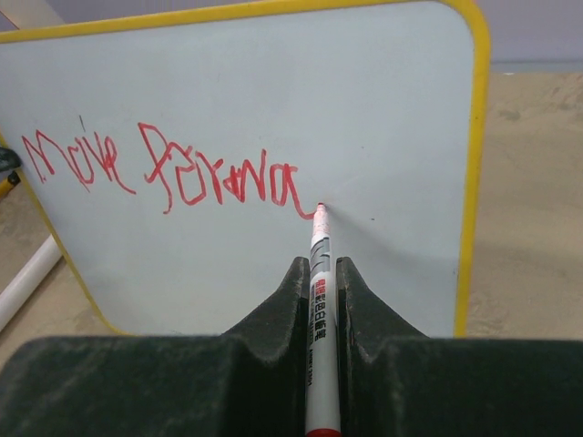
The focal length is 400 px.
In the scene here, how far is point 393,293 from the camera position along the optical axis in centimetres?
22.4

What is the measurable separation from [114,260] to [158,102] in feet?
0.552

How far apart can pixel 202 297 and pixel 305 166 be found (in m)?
0.155

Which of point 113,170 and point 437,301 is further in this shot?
point 113,170

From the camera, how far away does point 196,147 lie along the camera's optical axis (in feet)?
0.786

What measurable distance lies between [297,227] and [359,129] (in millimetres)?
73

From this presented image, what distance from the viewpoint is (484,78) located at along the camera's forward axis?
15.1cm

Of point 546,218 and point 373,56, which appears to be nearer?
point 373,56

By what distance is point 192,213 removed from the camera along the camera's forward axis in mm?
270

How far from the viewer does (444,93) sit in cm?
15.9

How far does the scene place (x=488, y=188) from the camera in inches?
15.12

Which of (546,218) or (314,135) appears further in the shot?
(546,218)

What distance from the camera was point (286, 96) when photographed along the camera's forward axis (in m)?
0.194

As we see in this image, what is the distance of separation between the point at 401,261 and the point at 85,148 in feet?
0.748

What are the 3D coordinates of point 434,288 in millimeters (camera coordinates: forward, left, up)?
(209, -78, -38)

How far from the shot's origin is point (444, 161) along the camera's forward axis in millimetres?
173

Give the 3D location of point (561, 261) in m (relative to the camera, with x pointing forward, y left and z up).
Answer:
(0.326, -0.239, -0.038)

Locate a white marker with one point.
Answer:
(320, 300)
